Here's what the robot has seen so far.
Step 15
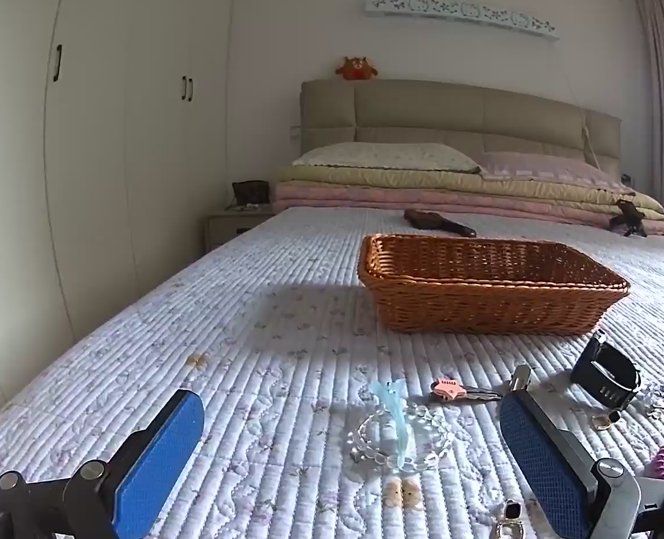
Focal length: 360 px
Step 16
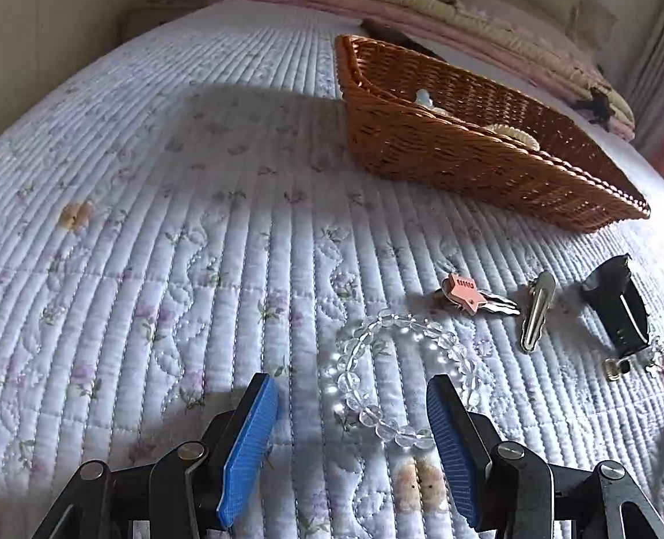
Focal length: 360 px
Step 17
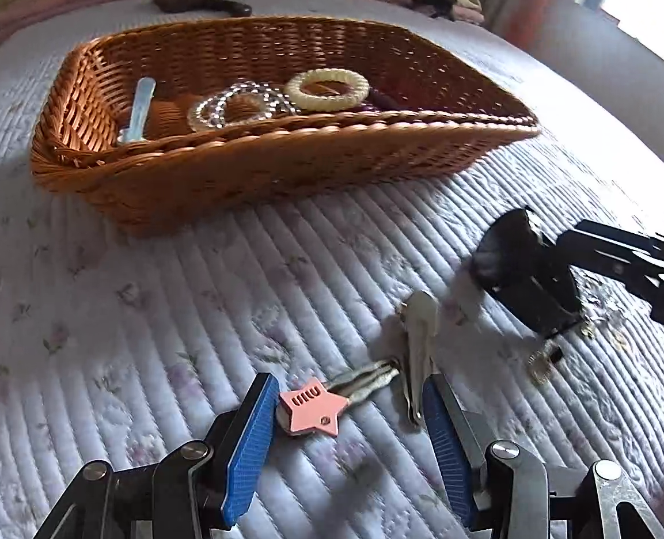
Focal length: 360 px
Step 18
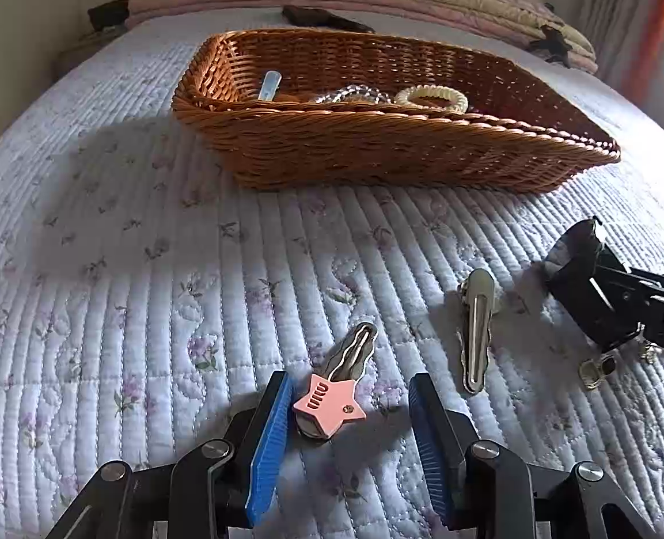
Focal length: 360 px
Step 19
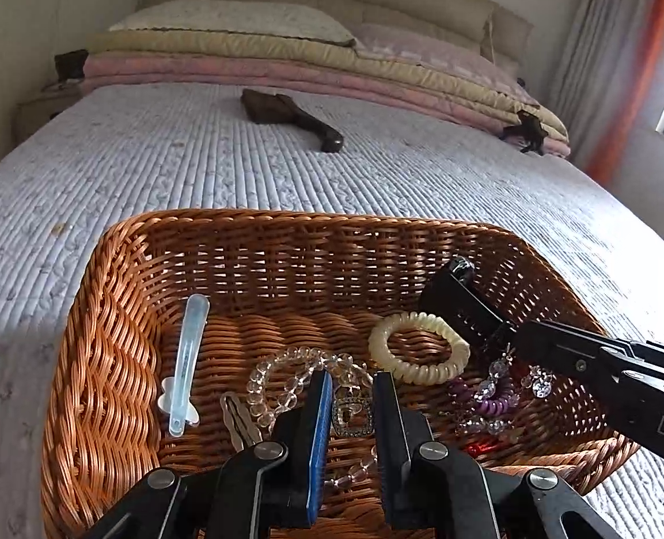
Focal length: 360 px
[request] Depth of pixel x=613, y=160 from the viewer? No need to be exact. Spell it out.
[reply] one hundred forty-three centimetres
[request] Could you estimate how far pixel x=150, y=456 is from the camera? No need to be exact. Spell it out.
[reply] twelve centimetres
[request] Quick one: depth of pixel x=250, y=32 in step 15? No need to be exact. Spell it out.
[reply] one hundred eighty centimetres
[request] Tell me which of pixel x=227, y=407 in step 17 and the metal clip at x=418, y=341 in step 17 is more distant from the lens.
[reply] the metal clip at x=418, y=341 in step 17
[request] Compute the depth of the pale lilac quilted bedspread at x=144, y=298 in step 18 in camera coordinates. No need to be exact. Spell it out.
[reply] fourteen centimetres
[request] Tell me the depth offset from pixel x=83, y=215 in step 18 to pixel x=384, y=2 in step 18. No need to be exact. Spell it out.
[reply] sixty-eight centimetres
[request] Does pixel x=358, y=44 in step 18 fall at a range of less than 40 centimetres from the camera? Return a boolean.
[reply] true
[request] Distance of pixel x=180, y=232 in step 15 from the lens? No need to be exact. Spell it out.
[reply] one hundred sixty-two centimetres
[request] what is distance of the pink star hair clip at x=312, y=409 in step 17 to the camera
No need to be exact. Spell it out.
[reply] eleven centimetres
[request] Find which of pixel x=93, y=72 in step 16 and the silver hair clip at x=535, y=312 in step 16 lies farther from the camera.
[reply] pixel x=93, y=72 in step 16
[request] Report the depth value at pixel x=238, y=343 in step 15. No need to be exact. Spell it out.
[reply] thirty-two centimetres
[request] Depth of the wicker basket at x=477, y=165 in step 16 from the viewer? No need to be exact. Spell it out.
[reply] twenty-one centimetres
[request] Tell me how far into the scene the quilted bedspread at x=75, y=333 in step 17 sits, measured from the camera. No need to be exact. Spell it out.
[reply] twelve centimetres
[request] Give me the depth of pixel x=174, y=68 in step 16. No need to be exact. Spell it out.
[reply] thirty-one centimetres
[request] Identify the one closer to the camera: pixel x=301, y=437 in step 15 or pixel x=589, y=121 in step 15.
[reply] pixel x=301, y=437 in step 15
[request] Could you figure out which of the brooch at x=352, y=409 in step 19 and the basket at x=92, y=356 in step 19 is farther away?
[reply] the brooch
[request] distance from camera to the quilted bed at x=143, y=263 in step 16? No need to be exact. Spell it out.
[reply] fifteen centimetres
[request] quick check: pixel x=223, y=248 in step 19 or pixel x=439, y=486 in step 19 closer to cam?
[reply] pixel x=439, y=486 in step 19
